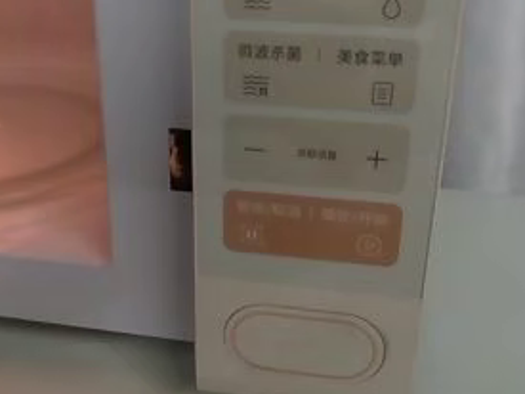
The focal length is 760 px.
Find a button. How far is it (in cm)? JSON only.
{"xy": [277, 339], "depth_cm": 27.0}
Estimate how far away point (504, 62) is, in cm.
53.0
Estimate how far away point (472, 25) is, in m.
0.524
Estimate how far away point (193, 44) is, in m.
0.232
